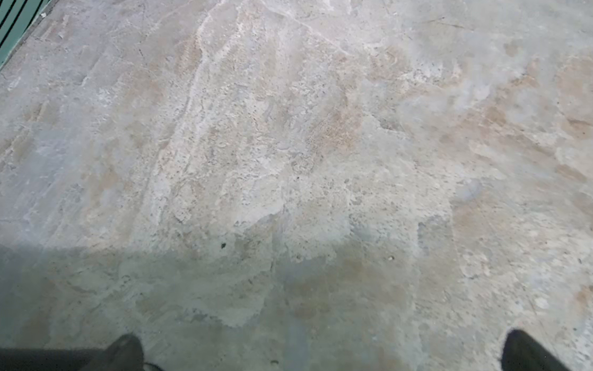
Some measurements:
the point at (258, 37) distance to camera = 0.25 meters
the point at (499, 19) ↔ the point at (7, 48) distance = 0.37 meters
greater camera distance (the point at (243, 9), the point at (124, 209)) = The point at (243, 9)
